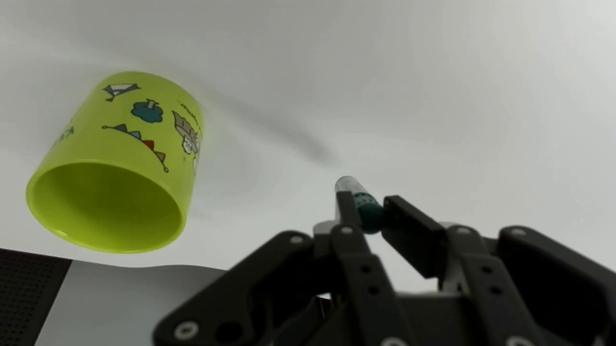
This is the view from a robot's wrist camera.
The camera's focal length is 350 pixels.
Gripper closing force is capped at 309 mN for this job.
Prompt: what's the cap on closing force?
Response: 309 mN

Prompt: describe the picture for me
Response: A black gripper holds a small dark green item with a pale end over a white surface, with a lime cup decorated with cartoon drawings off to the left.

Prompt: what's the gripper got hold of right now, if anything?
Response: It's holding a small dark green object with a pale, clear-looking end.

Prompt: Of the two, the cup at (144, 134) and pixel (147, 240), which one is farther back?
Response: Seen from the camera, of the cup at (144, 134) and pixel (147, 240) the further one is pixel (147, 240).

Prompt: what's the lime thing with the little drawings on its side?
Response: a cup

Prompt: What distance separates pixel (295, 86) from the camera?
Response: The camera is separated from pixel (295, 86) by 26.5 cm.

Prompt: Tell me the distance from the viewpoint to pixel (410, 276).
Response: Pixel (410, 276) sits 13.1 cm from the camera.

